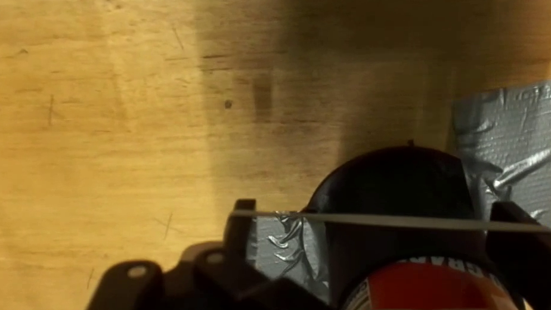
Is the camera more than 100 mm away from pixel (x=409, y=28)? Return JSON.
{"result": true}
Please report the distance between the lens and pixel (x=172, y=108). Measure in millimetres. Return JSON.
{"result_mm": 220}
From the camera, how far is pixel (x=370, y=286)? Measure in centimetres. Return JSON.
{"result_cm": 16.1}
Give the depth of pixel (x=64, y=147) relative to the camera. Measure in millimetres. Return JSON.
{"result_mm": 236}
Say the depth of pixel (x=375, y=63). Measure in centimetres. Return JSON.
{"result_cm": 19.9}
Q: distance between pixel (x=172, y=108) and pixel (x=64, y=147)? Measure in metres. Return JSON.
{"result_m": 0.066}
